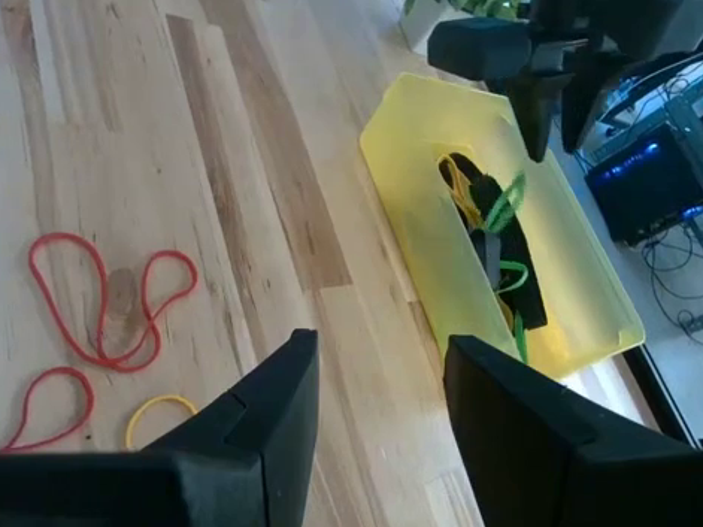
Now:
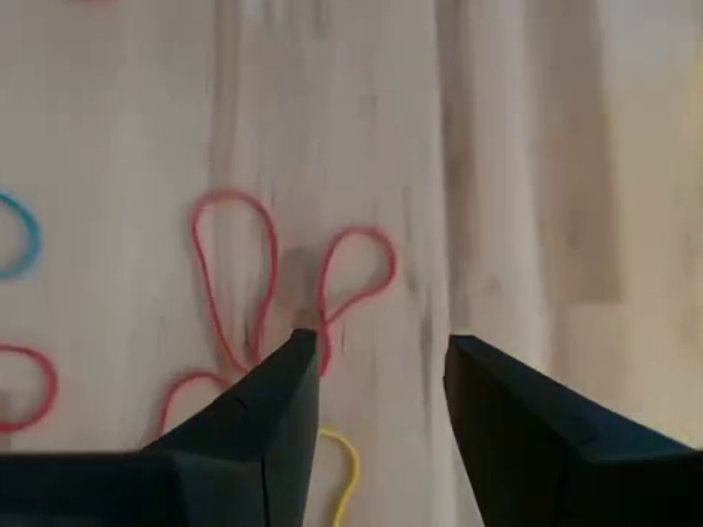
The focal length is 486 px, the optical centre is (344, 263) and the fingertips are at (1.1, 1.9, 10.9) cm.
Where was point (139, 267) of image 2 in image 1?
out of view
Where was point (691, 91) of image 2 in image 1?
[357, 161]
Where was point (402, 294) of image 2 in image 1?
[205, 294]
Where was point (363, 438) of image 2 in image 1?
[195, 396]
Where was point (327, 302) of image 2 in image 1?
[150, 305]
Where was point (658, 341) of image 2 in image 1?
[379, 305]
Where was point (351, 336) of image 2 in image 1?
[172, 326]
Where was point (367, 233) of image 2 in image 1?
[172, 255]
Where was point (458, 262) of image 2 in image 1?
[240, 270]
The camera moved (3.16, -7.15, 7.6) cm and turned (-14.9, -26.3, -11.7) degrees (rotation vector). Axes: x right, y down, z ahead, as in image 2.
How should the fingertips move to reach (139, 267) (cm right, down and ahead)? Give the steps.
Match in image 1: out of view, so can't triangulate
Depth by eye: about 18.0 cm
Right of the camera = (x - centre x) * depth / focal length = (139 - 344) * 18.0 / 486 = -7.6 cm
Down from the camera = (y - centre y) * depth / focal length = (267 - 263) * 18.0 / 486 = 0.1 cm
From the fingertips = (right, down, depth) - fingertips = (-7.6, 0.1, 18.0) - (1.1, 1.9, 10.9) = (-8.7, -1.8, 7.1) cm
Is that point where the fingertips would close? no
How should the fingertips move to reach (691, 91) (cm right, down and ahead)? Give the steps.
Match in image 1: (357, 161)
Lens distortion: small
Corrected for the turn = (357, 161) rotated by (14.9, 26.3, 11.7) degrees = (658, 22)
Shift in y = 22 - 91 = -69 px
Pixels from centre = 22 - 263 = -241 px
Depth = (focal length * move down - pixels from centre * move ahead) / shift = (486 * (-7.15) - (-241) * 7.6) / (-69) = (-3474.9 - (-1831.6)) / (-69) = -1643.3 / (-69) = 23.8 cm
Right of the camera: about 17.2 cm
Down from the camera: about -8.6 cm
From the fingertips = (right, down, depth) - fingertips = (17.2, -8.6, 23.8) - (1.1, 1.9, 10.9) = (16.1, -10.5, 12.9) cm
Is that point where the fingertips would close? no
